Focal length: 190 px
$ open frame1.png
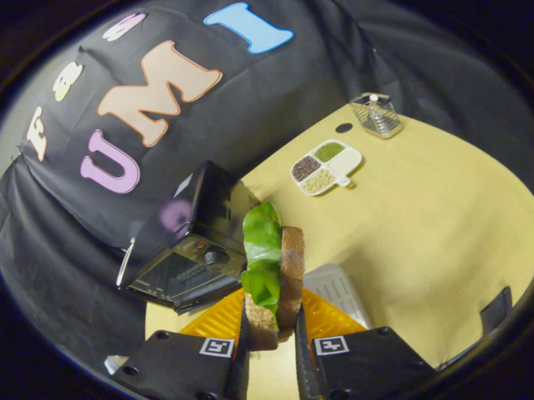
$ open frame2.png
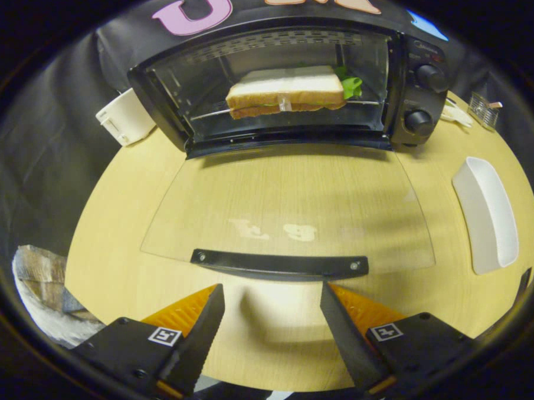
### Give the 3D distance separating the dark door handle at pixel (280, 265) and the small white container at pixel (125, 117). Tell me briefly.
About 47.3cm, straight-line.

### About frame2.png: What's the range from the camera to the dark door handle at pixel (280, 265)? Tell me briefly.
It's roughly 15.7cm from the lens.

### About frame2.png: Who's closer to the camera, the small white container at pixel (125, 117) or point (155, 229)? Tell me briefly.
Point (155, 229) is nearer.

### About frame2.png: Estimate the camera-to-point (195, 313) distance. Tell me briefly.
It's about 9.1cm away.

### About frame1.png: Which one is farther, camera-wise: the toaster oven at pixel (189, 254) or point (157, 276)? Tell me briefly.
The farther one is point (157, 276).

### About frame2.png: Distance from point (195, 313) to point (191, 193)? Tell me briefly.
Straight line: 17.6cm.

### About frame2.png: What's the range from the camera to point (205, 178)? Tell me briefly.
Roughly 24.3cm from the viewpoint.

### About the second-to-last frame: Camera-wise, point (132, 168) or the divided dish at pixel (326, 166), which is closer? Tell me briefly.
Should be the divided dish at pixel (326, 166).

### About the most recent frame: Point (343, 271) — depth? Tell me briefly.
The camera is 14.1cm from point (343, 271).

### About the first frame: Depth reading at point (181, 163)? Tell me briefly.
Its depth is about 64.8cm.

